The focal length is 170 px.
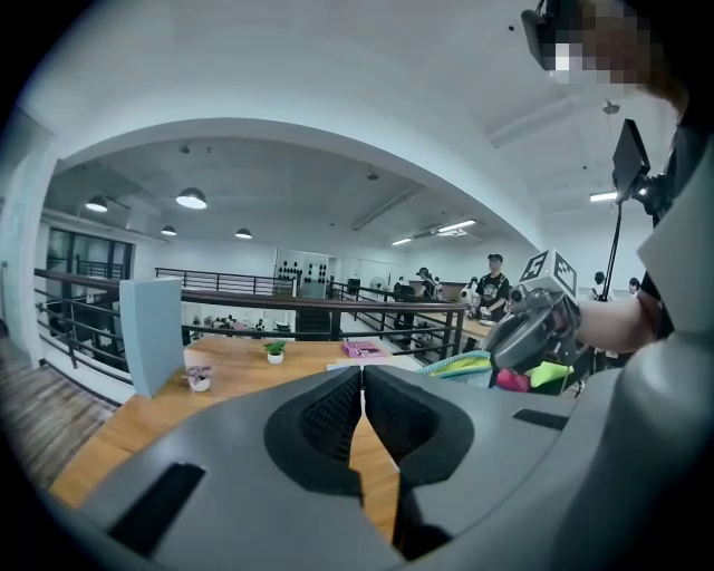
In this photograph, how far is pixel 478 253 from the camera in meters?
4.601

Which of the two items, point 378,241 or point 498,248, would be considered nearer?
point 498,248

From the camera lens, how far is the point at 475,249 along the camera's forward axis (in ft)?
15.304

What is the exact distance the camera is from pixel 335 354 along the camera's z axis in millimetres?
792

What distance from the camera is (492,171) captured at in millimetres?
1670

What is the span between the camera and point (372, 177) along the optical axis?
8.280 feet

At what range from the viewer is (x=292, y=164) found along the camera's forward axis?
2.924 meters

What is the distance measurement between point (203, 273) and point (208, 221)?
6.076ft

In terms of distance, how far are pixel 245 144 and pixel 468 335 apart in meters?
4.431

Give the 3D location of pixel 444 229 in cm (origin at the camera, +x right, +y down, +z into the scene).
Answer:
(242.1, -151.3, 429.3)

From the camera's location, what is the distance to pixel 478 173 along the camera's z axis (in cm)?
152.7

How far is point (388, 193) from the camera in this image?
387.5cm

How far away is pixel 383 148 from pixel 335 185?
119.80 inches

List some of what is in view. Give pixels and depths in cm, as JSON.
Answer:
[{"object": "black metal railing", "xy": [308, 305], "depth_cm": 98.7}]

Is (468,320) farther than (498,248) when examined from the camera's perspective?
No

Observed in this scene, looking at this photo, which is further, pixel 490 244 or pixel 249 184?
pixel 490 244

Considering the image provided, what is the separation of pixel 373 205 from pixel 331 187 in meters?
1.323

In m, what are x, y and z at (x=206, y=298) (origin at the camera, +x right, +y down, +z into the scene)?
(-0.859, 0.087, 0.769)
